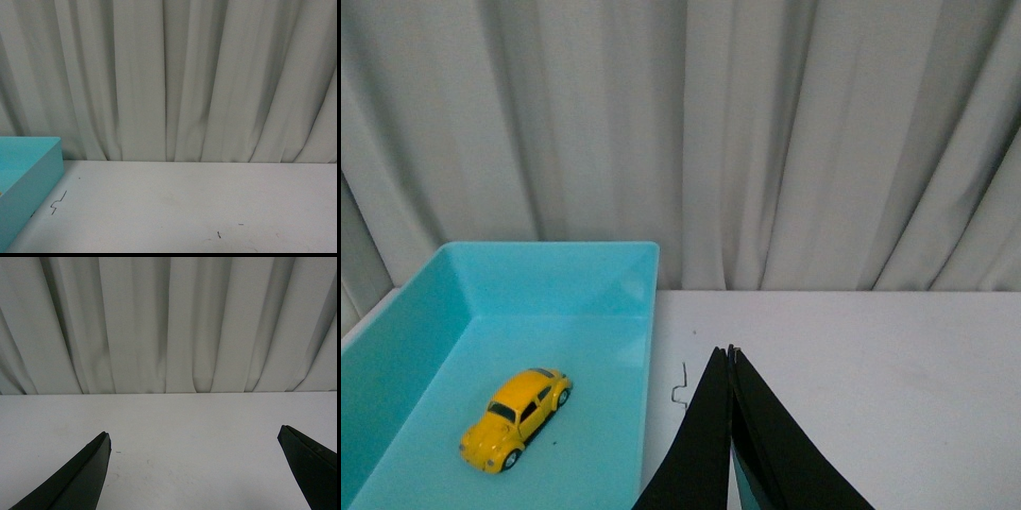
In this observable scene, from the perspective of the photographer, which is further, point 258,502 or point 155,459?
point 155,459

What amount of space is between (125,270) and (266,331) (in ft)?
1.168

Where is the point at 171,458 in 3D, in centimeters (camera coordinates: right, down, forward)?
(0.6, 14.5, 41.9)

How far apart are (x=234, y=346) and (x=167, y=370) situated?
7.07 inches

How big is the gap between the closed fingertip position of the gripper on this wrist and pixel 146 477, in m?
0.321

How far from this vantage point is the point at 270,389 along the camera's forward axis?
0.610m

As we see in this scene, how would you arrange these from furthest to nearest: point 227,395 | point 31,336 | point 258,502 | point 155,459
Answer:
point 227,395 → point 31,336 → point 155,459 → point 258,502

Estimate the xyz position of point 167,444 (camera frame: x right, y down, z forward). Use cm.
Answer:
(-0.3, 12.6, 45.4)

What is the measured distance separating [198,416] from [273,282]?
348 mm

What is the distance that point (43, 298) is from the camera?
0.453m

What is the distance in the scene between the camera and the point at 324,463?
7.1 cm

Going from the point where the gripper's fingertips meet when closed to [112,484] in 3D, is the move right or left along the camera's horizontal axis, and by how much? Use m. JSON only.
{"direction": "left", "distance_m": 0.108}

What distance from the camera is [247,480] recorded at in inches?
14.78

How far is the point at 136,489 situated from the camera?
1.186 ft

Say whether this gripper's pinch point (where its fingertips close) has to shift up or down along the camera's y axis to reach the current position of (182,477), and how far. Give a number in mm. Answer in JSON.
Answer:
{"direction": "down", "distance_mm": 145}

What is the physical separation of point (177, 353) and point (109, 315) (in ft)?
0.602

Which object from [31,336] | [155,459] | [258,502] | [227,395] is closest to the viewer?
[258,502]

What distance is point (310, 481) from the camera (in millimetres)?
79

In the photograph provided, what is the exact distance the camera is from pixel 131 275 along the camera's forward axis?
1.402ft

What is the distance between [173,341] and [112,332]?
0.146 m

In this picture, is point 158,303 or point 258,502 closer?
point 258,502

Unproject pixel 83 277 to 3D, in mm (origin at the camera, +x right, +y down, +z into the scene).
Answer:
(-181, -229, 441)

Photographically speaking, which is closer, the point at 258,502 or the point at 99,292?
the point at 258,502

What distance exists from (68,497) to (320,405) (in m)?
0.669

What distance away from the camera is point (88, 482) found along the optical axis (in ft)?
0.273

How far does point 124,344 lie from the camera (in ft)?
1.690

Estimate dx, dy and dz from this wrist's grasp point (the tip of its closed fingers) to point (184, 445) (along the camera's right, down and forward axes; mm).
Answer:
(26, 105, 350)
